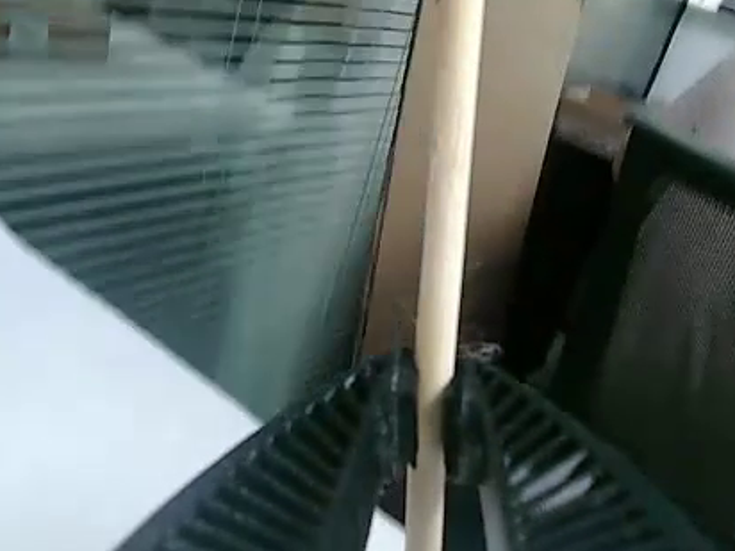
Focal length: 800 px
Query: Can you tell me which is farther away, the point at 664,542 or the point at 243,248? Tell me briefly.
Result: Looks like the point at 243,248.
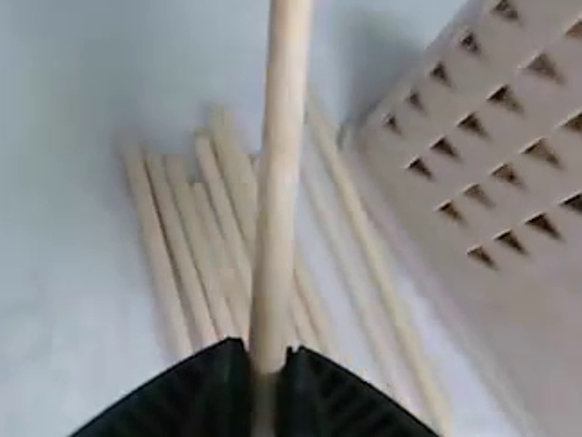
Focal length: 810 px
Query: Can you tell me which is farther away, the point at 321,208 or the point at 572,27? Tell me briefly.
Result: Looks like the point at 321,208.
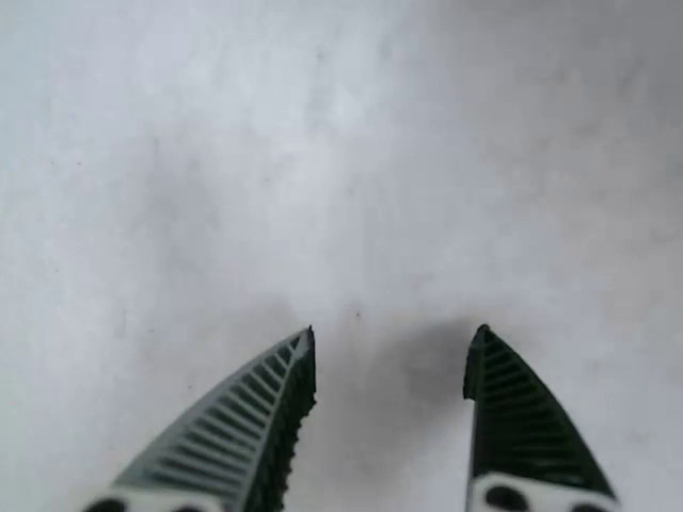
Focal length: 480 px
Query: Can you tell me which is farther away, the point at 545,121 or the point at 113,111? Tell me briefly.
Result: Looks like the point at 113,111.
